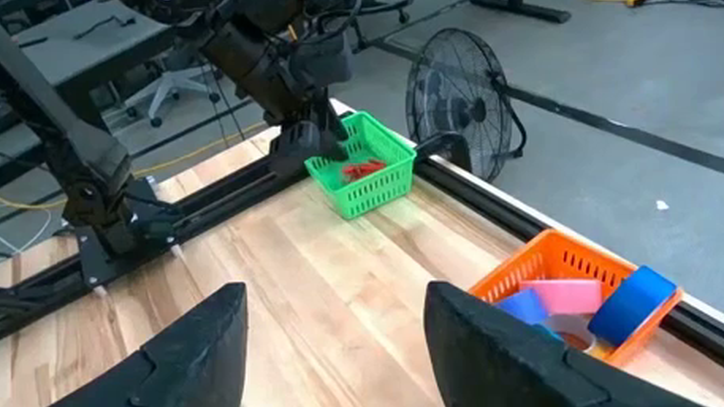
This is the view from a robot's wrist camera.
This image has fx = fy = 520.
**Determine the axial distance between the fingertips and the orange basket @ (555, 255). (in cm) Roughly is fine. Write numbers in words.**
Thirty-one centimetres

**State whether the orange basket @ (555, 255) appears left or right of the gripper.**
Right

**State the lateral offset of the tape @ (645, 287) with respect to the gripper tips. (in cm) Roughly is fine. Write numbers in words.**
Right twenty-three centimetres

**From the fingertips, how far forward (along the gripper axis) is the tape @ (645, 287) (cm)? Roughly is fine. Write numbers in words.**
Twenty-one centimetres

